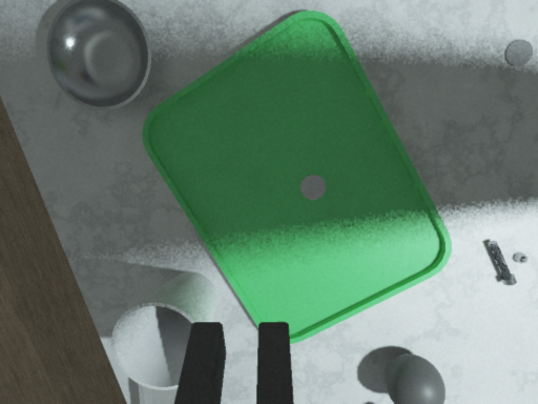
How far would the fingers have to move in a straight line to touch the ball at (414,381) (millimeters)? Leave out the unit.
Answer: 262
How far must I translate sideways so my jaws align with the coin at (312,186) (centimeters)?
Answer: right 5.5
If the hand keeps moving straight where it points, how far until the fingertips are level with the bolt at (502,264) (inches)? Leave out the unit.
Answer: 5.9
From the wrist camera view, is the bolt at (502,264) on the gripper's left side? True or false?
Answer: false
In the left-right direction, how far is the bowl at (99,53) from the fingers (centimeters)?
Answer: left 15.6
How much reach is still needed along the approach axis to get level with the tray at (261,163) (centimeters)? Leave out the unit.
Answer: 21.2
